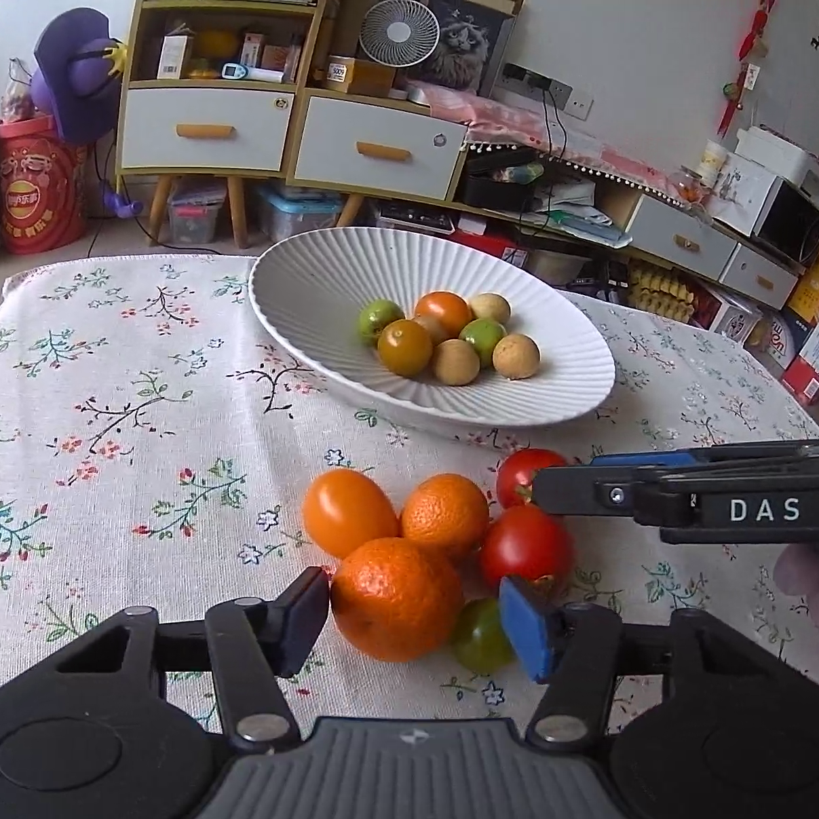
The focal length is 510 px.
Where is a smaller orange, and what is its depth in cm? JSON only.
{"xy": [446, 516], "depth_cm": 17.9}
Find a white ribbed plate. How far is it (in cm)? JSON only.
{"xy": [321, 286], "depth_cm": 28.1}
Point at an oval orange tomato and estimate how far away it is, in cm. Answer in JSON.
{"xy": [348, 513], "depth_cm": 17.6}
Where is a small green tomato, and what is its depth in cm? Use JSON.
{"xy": [480, 635], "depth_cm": 15.5}
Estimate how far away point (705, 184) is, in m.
1.327
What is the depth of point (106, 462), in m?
0.189
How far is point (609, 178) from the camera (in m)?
1.101
